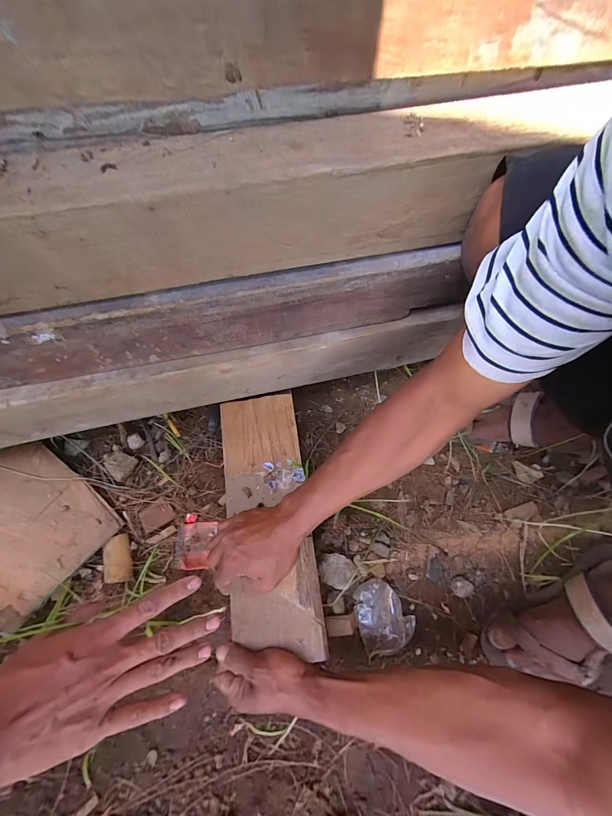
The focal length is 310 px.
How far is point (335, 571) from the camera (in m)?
0.474
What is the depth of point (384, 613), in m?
0.458
